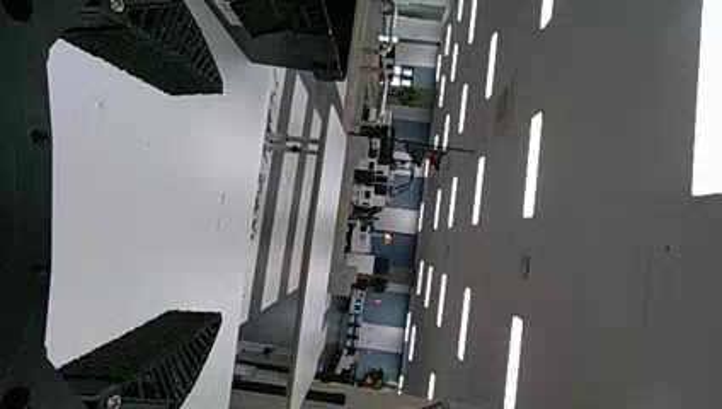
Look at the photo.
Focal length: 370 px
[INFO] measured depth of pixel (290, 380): 129.9 cm
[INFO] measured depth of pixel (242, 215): 61.6 cm
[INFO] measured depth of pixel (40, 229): 10.7 cm
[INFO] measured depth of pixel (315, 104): 448.6 cm
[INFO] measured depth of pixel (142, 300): 37.5 cm
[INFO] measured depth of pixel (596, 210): 304.6 cm
